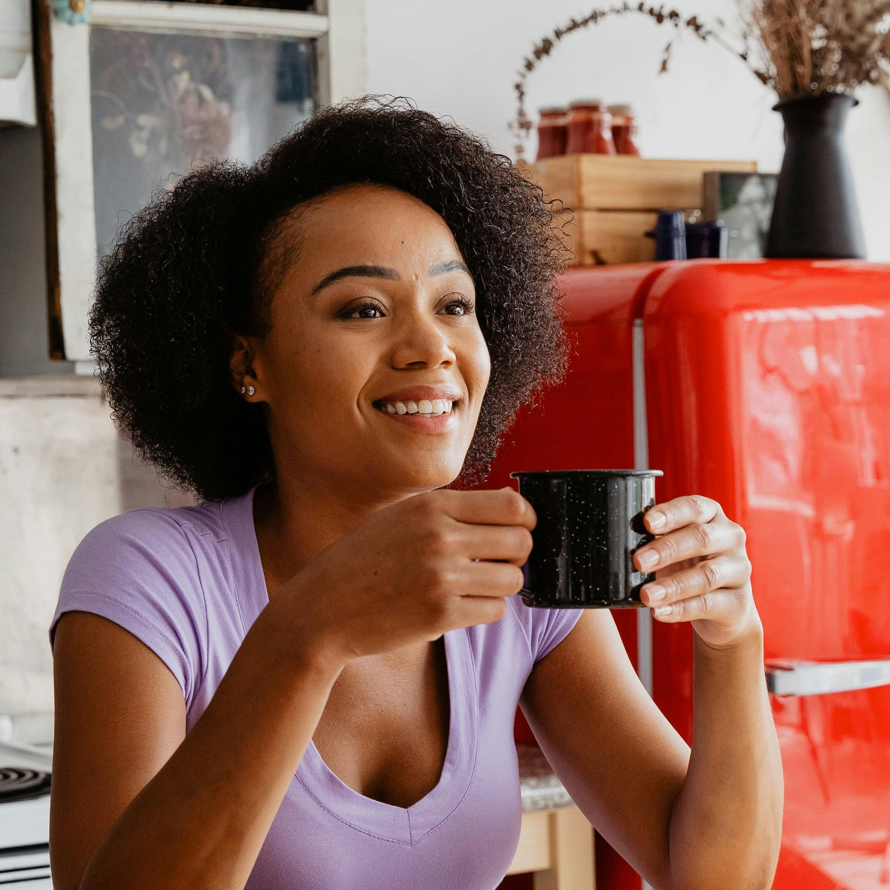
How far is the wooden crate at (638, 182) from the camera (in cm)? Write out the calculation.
Edges: (525, 166), (755, 172)
Actual size ≈ 33.2 cm
Size in the image = sqrt((755 - 525)^2 + (172 - 166)^2) = 230 px
Focal length ≈ 1770 px
Depth = focal length * actual size / size in the image = 1770 * 33.2 / 230 = 255.5 cm
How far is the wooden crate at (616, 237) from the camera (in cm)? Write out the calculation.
Edges: (569, 237), (654, 239)
Actual size ≈ 12.1 cm
Size in the image = sqrt((654 - 569)^2 + (239 - 237)^2) = 85 px
Depth = focal length * actual size / size in the image = 1770 * 12.1 / 85 = 252.0 cm
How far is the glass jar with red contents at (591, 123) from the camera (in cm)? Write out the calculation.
Edges: (591, 99), (591, 153)
Actual size ≈ 8.0 cm
Size in the image = 153 - 99 = 54 px
Depth = focal length * actual size / size in the image = 1770 * 8.0 / 54 = 262.2 cm
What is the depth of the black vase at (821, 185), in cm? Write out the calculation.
Edges: (817, 93), (816, 258)
Actual size ≈ 22.6 cm
Size in the image = sqrt((817 - 816)^2 + (258 - 93)^2) = 165 px
Depth = focal length * actual size / size in the image = 1770 * 22.6 / 165 = 242.4 cm
